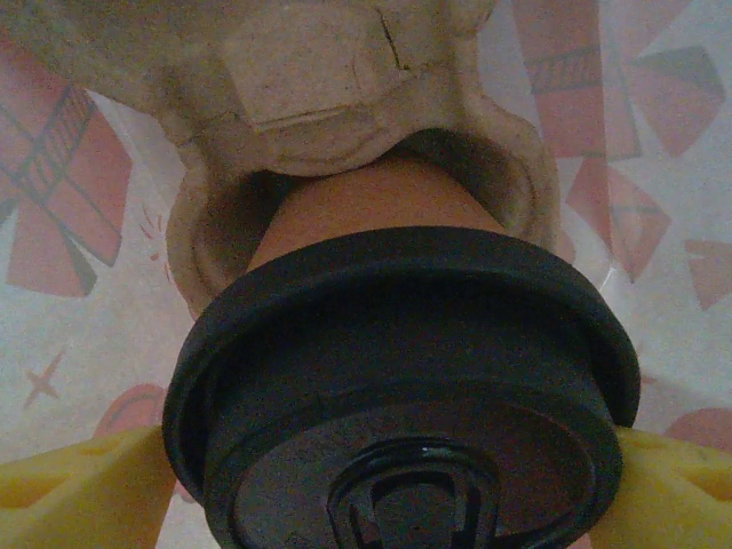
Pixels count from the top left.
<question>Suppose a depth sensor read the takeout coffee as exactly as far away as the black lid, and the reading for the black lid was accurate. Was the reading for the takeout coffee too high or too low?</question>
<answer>too low</answer>
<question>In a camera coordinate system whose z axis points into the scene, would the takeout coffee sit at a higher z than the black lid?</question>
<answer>yes</answer>
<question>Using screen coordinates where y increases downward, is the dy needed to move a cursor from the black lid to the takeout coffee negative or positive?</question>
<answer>negative</answer>
